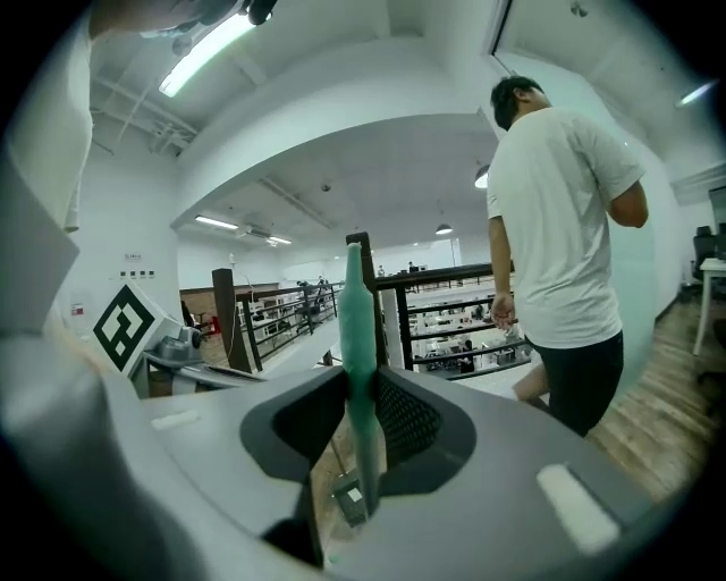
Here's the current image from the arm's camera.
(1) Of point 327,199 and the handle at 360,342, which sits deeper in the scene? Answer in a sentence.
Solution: Point 327,199 is further.
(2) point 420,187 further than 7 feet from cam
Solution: Yep
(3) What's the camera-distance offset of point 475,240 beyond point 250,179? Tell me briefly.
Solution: 13 feet behind.
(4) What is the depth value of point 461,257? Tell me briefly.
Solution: 19 feet.
